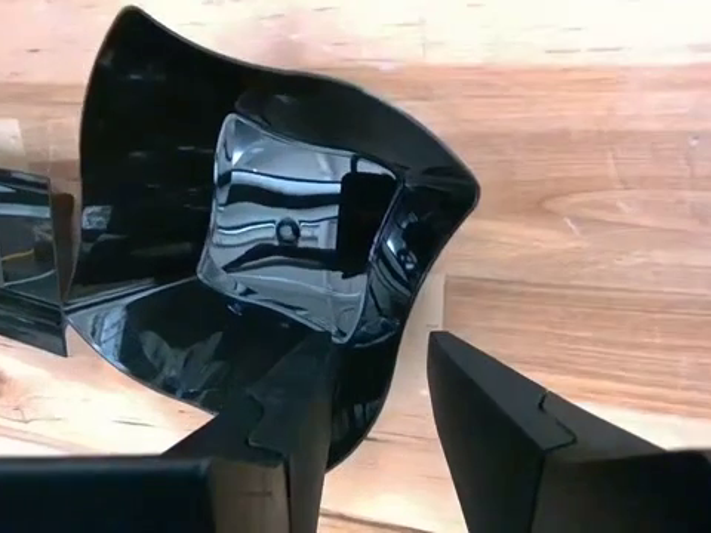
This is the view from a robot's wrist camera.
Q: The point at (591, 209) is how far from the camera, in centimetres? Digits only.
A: 11.4
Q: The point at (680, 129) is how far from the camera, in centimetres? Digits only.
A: 10.4
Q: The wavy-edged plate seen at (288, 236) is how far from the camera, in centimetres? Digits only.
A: 12.3
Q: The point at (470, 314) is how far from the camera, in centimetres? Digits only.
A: 13.1
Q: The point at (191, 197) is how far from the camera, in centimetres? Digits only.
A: 12.6
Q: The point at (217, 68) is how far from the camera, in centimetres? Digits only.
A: 11.5
